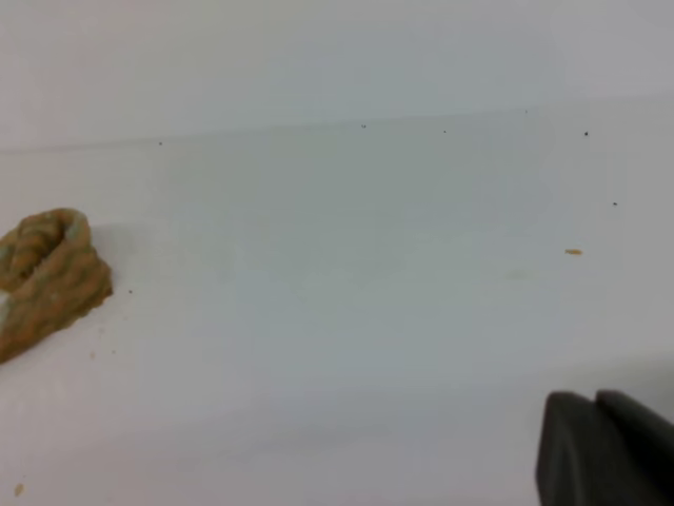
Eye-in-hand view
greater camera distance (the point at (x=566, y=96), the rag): point at (x=566, y=96)
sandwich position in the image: Not in view.
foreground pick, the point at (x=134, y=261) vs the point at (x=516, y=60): point at (x=134, y=261)
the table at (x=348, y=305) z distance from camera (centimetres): 39
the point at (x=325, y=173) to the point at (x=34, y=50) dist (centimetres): 27
